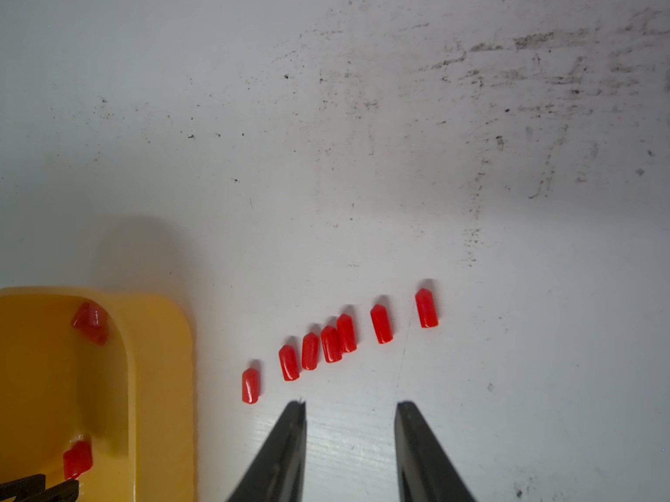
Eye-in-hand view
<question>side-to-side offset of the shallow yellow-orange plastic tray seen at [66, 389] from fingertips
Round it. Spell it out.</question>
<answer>Left: twenty-six centimetres</answer>
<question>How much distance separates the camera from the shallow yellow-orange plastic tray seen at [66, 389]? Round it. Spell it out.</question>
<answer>Twenty-eight centimetres</answer>
